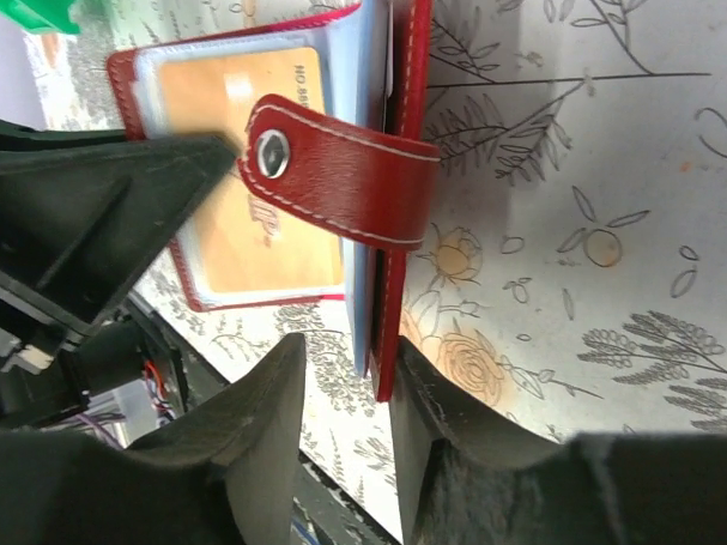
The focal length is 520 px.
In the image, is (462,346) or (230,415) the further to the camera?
(462,346)

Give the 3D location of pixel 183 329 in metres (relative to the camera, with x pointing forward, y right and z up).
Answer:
(0.415, -0.146, -0.047)

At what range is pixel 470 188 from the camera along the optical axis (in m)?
0.152

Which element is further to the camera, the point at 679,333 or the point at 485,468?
the point at 679,333

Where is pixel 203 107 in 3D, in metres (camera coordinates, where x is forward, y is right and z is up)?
(0.175, -0.055, 0.056)

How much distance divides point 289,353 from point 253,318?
0.606 ft

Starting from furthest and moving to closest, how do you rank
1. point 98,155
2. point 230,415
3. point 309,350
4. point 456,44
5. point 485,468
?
1. point 309,350
2. point 98,155
3. point 456,44
4. point 230,415
5. point 485,468

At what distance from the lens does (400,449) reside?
0.122 meters

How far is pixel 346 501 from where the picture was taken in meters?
0.270

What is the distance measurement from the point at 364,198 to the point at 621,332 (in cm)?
7.3

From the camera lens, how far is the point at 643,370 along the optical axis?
0.127 metres

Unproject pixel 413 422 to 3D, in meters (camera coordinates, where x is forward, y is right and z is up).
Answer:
(0.096, 0.009, -0.028)

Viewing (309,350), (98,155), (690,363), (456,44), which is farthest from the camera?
(309,350)

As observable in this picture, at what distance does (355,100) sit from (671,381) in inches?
3.86

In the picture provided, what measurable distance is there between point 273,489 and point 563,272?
0.090 metres

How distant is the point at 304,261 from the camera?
195 mm

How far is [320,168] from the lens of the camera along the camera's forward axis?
0.107 meters

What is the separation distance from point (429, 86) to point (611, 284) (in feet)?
0.245

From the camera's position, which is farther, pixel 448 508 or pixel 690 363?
pixel 690 363

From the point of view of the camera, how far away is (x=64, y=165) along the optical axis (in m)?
0.169

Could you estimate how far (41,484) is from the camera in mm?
31

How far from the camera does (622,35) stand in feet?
0.359

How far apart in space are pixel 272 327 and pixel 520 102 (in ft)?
0.625
